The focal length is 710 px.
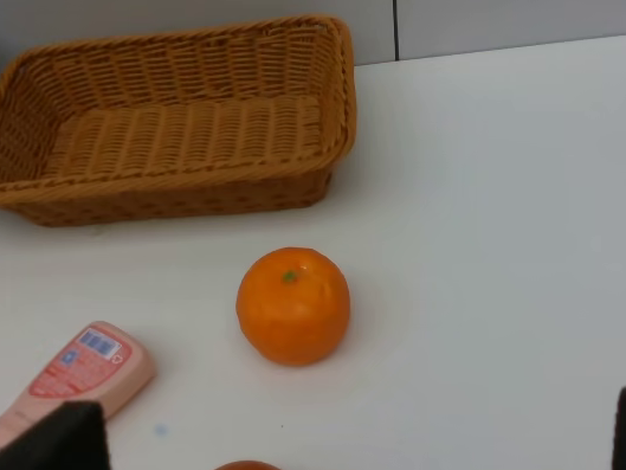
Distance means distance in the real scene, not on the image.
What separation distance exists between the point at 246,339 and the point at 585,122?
32.9 centimetres

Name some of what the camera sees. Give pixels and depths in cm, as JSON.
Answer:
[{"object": "pink tube", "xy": [70, 380], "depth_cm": 42.6}, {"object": "tan basket", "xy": [167, 192], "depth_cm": 51.4}]

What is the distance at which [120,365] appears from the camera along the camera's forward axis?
431 millimetres

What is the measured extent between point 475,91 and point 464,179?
116mm

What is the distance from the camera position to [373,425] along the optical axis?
0.41 m

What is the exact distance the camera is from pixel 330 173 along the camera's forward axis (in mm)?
528

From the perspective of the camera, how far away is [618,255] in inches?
18.86

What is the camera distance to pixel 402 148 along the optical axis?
0.59 m

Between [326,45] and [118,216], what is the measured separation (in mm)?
224

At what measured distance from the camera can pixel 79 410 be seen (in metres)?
0.11

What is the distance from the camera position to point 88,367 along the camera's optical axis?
0.43m

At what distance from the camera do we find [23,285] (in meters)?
0.53

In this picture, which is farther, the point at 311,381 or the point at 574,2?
the point at 574,2

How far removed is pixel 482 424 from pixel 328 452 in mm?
90

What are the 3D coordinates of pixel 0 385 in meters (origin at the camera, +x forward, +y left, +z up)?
(0.473, 0.203, -0.098)

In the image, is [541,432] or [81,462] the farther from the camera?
[541,432]

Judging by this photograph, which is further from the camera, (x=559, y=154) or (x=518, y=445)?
(x=559, y=154)

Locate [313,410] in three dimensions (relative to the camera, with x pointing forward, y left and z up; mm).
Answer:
(428, 0, -105)
